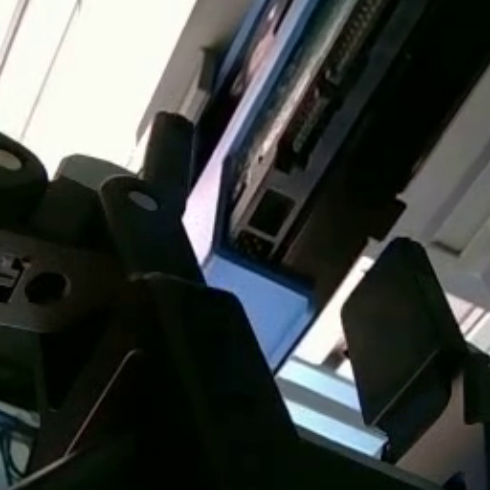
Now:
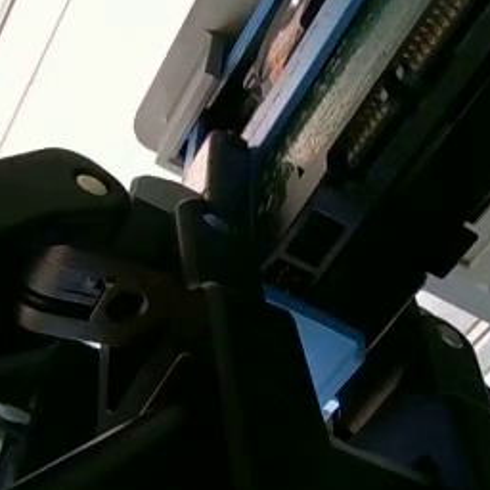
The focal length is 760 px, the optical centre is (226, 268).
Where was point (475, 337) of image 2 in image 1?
[470, 324]
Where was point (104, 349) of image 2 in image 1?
moved
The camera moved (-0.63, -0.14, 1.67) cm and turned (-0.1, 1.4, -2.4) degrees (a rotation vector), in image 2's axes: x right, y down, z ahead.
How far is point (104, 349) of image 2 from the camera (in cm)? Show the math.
In image 1: it moved, so can't triangulate
Depth ≈ 11.3 cm
